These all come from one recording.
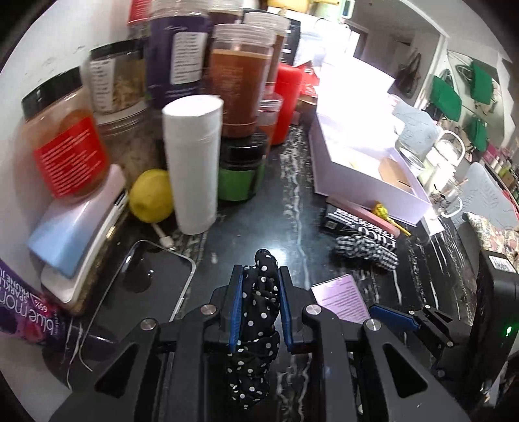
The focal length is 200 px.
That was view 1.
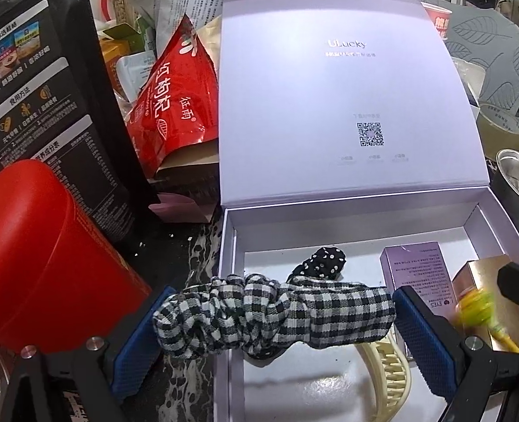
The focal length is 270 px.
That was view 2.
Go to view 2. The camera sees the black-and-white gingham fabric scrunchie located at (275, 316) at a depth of 0.083 metres.
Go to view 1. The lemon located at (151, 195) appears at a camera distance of 0.167 metres.
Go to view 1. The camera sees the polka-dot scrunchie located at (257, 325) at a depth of 0.099 metres.
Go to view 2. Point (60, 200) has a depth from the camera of 0.105 metres.
